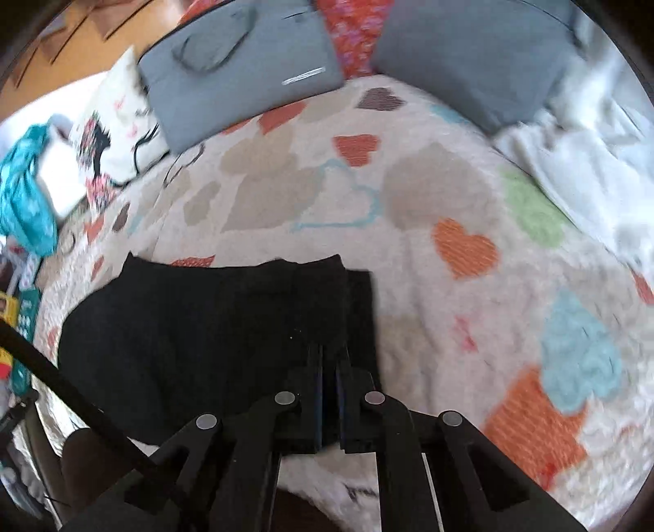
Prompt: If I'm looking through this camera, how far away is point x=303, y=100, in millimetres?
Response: 352mm

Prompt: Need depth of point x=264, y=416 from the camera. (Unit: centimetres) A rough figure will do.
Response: 7cm

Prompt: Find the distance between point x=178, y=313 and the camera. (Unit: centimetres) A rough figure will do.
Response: 21cm

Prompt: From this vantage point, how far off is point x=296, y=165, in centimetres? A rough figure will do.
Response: 27cm

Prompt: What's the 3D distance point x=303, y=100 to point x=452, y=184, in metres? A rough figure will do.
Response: 0.31m

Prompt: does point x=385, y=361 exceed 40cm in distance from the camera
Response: No

